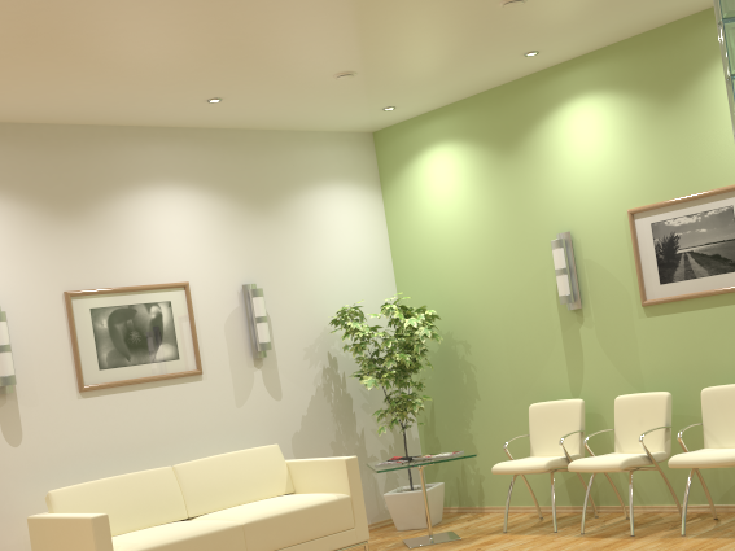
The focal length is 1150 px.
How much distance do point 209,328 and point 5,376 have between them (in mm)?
1694

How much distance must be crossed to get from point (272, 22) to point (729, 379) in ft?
12.4

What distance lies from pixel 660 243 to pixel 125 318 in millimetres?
3816

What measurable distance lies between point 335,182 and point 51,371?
304 centimetres

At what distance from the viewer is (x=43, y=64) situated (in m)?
6.72

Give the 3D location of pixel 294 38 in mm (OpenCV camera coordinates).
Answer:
(-426, -1398, 6926)

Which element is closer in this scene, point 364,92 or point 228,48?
point 228,48

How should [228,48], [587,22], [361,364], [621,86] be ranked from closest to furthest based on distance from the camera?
[228,48] → [587,22] → [621,86] → [361,364]

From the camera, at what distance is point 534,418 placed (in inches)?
341

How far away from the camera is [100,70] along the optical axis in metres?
7.02

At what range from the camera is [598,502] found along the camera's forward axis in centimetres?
852

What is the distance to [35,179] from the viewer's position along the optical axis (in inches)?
315

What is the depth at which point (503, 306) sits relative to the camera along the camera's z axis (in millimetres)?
9105

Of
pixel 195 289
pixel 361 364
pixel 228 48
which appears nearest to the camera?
pixel 228 48

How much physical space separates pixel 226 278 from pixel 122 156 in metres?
1.19

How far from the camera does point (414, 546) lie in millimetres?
8239

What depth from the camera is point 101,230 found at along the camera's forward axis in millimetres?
8260

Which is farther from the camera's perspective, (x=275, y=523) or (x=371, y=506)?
(x=371, y=506)

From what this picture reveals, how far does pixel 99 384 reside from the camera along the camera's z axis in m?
8.03

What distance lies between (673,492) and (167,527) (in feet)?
11.1

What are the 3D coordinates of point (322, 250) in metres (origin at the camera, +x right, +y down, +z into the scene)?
(-0.37, -0.20, 9.55)

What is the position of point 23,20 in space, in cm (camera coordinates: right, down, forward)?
(-172, -127, 593)
